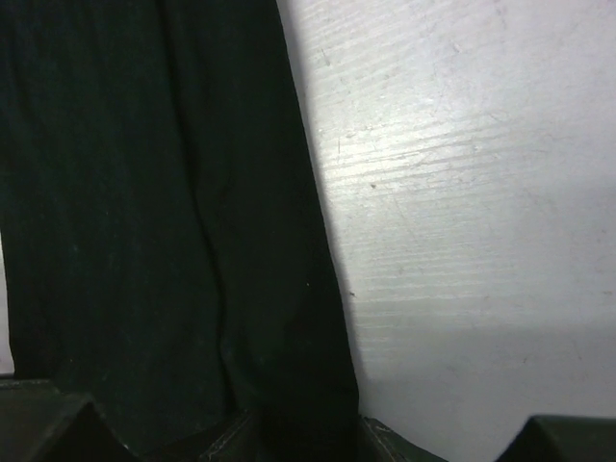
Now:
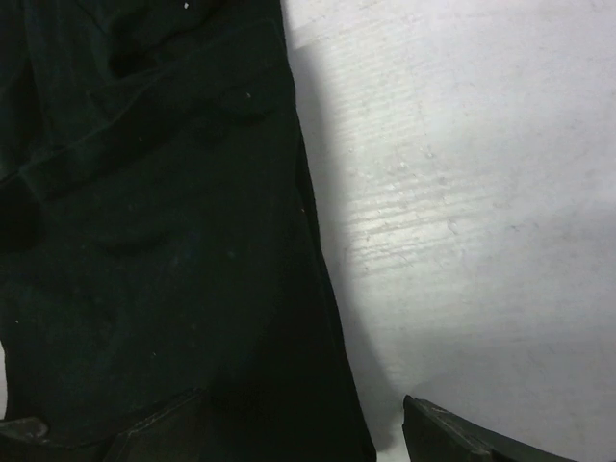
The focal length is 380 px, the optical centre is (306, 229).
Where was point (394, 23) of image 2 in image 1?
out of view
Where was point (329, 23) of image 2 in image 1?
out of view
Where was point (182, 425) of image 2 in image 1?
on the gripper
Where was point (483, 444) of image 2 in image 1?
on the gripper
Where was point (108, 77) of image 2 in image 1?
out of view
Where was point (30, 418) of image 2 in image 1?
out of view
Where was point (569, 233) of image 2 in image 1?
out of view
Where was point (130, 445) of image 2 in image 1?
on the gripper
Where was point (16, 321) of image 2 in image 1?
out of view
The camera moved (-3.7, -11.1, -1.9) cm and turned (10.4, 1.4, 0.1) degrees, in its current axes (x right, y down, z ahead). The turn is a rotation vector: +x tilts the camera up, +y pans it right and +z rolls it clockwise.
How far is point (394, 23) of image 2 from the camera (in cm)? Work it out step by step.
Same point in image 1: out of view, so can't triangulate
Depth by eye ≈ 13.4 cm
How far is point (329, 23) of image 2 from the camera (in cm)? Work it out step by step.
Same point in image 1: out of view, so can't triangulate
Depth by eye ≈ 14.3 cm
